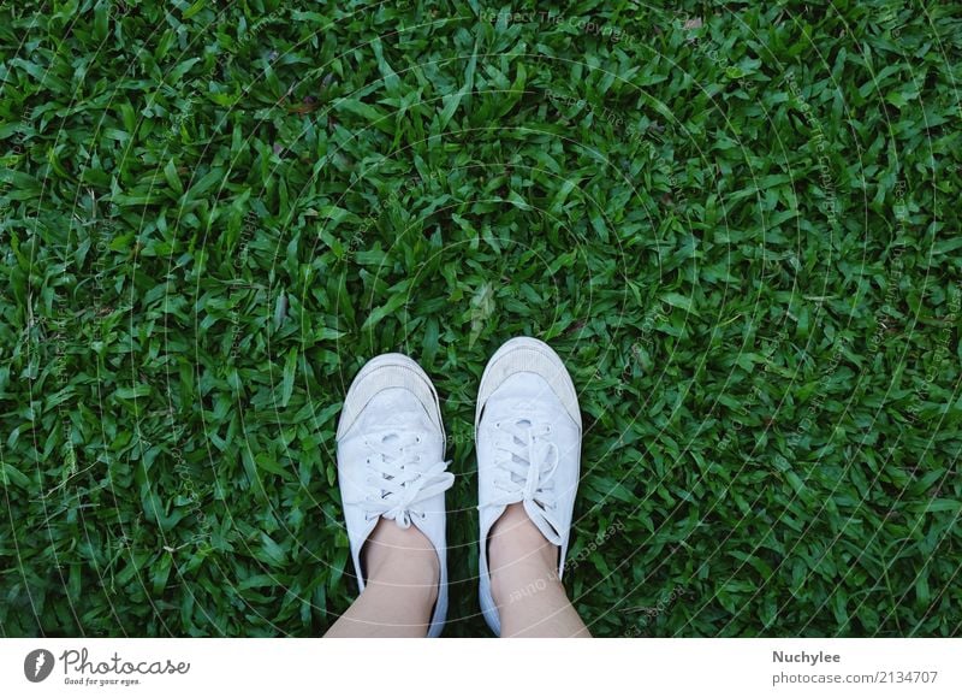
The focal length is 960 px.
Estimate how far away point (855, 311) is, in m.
0.789
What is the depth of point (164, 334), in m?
0.777
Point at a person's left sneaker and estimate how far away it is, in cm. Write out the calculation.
Location: (395, 460)
Edge pixels: (382, 356), (428, 636)
Size in the image = √((428 - 382)² + (636 - 356)²) = 284 px
Physical size ≈ 23.0 cm
Depth = focal length · physical size / size in the image = 960 · 23.0 / 284 = 77.7 cm
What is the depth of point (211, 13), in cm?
78.5
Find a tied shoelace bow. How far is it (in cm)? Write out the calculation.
Location: (528, 472)
Edge pixels: (516, 419), (552, 542)
Size in the image = √((552 - 516)² + (542 - 419)²) = 128 px
Physical size ≈ 10.4 cm
Depth = focal length · physical size / size in the image = 960 · 10.4 / 128 = 78.0 cm
